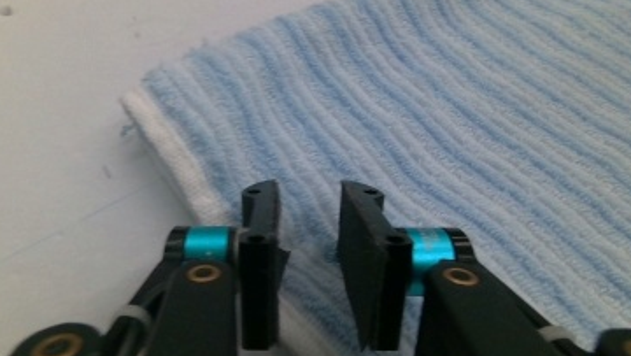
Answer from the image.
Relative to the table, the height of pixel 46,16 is 0.0 inches.
